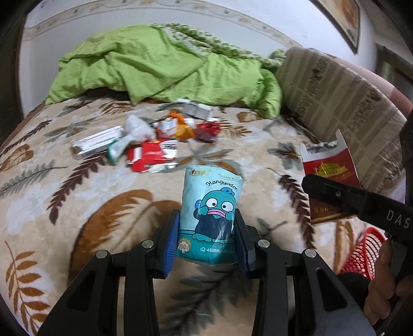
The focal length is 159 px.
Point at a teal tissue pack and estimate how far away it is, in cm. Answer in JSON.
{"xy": [210, 215], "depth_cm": 10.0}
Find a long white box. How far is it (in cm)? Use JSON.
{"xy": [97, 145], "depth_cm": 24.7}
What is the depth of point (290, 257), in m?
0.066
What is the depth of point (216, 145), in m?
0.361
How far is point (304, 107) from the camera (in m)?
0.585
